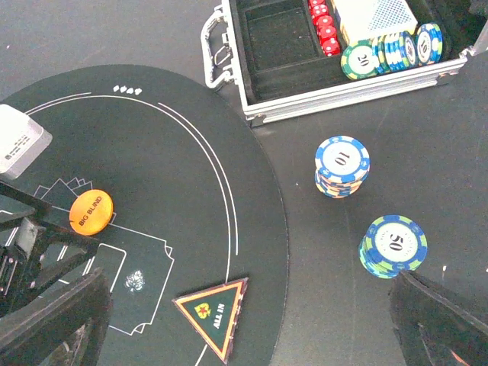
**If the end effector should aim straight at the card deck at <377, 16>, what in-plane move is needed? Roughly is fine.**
It needs 13 cm to the right and 9 cm up.

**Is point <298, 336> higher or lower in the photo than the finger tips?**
Point <298, 336> is lower in the photo.

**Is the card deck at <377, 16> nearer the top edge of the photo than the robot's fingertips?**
Yes.

